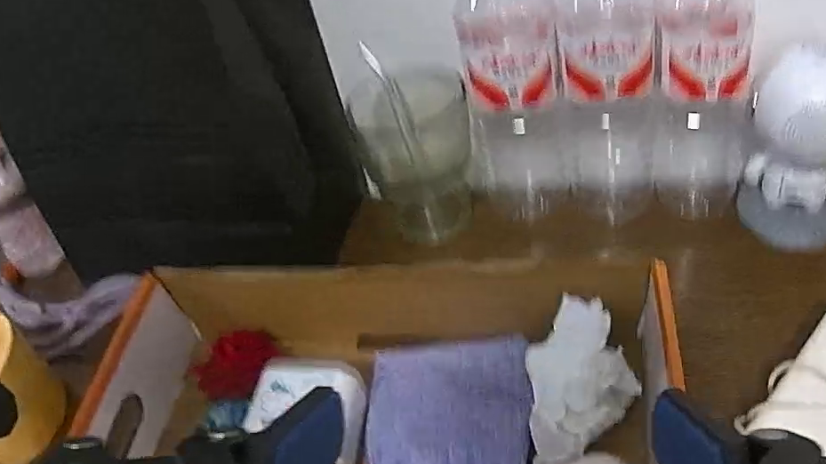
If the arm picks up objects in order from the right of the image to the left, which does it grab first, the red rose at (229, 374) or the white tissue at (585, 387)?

the white tissue

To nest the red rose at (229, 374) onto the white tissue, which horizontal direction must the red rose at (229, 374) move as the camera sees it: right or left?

right

